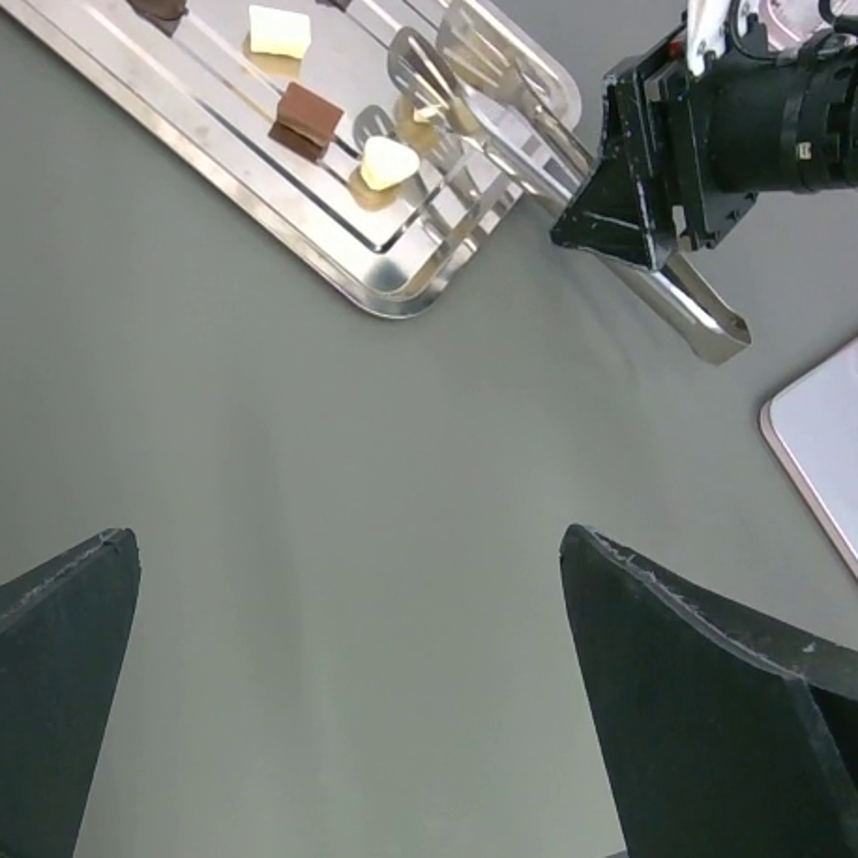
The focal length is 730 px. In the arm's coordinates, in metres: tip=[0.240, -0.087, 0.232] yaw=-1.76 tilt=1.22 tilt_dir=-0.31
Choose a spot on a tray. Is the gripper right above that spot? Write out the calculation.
Tray: at (193, 85)
Going straight down, the gripper lands at: (211, 631)
Offset right in the picture ≈ -0.031 m
Offset up in the picture ≈ 0.308 m
Picture right, in the arm's axes = (cos(yaw), sin(yaw)) = (cos(-1.76), sin(-1.76)) = (-0.188, -0.982)
Picture up, in the arm's axes = (-sin(yaw), cos(yaw)) = (0.982, -0.188)
Move = offset right · picture right + offset up · picture up = -0.031 · (-0.188, -0.982) + 0.308 · (0.982, -0.188) = (0.308, -0.027) m
Goal = tip + move = (0.240, -0.087) + (0.308, -0.027) = (0.548, -0.114) m
Length of the move = √(0.308² + (-0.027)²) = 0.309 m
Lined up (within 0.02 m)? 0.309 ≥ 0.02, so no
